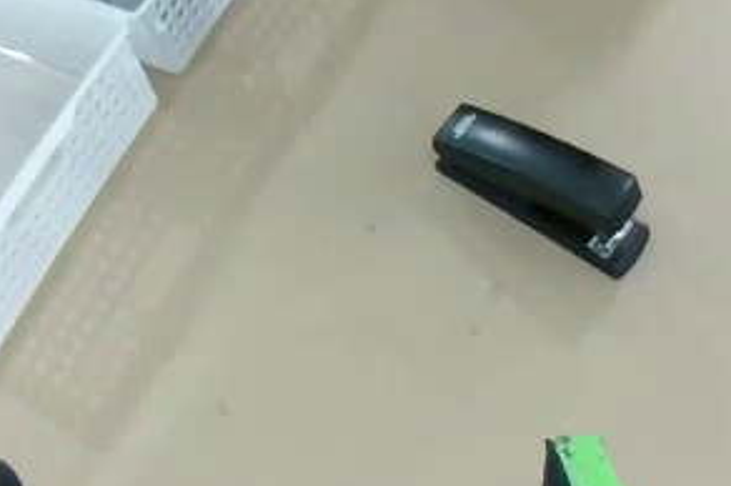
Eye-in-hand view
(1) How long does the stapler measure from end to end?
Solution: About 0.119 meters
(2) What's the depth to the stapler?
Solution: About 0.427 meters
